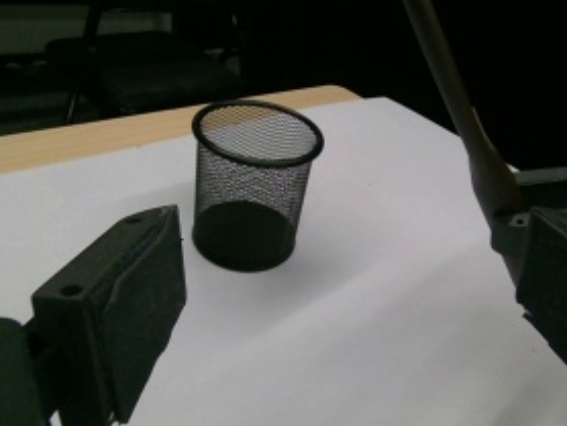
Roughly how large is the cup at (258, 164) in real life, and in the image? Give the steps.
Real size ≈ 12.8 cm
Endpoints: (258, 100), (258, 270)
Size in the image = 270 - 100 = 170 px
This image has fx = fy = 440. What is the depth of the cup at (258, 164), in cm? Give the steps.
Depth = focal length · real size / size in the image = 440 · 12.8 / 170 = 33.1 cm
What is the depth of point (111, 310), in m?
0.071
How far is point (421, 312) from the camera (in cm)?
33.9
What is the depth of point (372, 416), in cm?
26.3
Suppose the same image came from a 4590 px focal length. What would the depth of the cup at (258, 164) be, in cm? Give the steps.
Depth = focal length · real size / size in the image = 4590 · 12.8 / 170 = 345.6 cm
